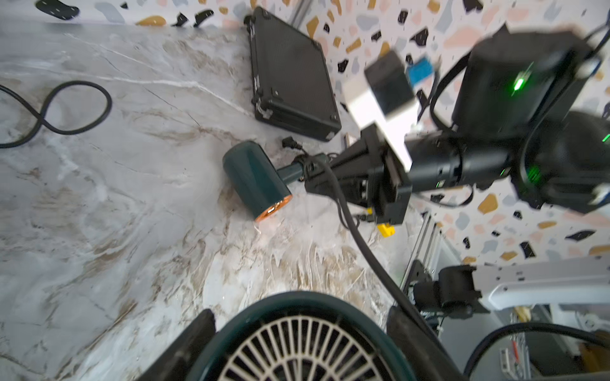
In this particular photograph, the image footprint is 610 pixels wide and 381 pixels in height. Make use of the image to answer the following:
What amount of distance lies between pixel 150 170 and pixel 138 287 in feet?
0.493

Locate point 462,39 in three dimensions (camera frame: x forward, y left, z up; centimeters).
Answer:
(51.4, -38.8, 35.8)

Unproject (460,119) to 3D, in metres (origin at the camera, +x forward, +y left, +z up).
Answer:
(0.191, -0.142, 0.066)

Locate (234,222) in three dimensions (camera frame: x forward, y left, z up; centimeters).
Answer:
(35.1, 10.9, -3.7)

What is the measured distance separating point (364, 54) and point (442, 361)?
0.743 m

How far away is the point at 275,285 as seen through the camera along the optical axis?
1.142 ft

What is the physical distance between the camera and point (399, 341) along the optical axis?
0.077 m

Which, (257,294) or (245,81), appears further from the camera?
(245,81)

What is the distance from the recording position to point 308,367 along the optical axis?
62mm

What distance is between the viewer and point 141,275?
26.2cm

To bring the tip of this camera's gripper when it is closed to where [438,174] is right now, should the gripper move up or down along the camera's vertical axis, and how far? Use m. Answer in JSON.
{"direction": "up", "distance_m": 0.073}

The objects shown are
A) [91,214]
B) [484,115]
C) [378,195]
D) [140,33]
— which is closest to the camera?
[484,115]

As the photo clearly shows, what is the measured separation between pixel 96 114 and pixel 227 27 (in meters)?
0.380

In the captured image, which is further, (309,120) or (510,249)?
(510,249)

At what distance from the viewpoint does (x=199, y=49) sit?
450 millimetres

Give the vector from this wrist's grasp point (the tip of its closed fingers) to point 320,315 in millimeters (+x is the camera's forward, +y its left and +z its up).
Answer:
(-22, -6, 13)

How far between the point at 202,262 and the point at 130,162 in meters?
0.166

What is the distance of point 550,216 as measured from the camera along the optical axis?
56.2 centimetres

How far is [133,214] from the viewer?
0.921 feet

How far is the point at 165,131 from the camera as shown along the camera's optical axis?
0.344 m

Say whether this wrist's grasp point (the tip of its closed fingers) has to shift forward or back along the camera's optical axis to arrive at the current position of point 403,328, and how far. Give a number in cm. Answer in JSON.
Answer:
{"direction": "back", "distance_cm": 1.9}

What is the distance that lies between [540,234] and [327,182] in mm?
730

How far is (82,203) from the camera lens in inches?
10.11

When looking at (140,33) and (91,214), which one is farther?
(140,33)

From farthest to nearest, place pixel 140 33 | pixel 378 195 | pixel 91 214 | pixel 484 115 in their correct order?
1. pixel 140 33
2. pixel 91 214
3. pixel 378 195
4. pixel 484 115

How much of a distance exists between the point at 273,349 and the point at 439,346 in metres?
0.074

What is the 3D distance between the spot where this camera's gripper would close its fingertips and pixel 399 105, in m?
0.147
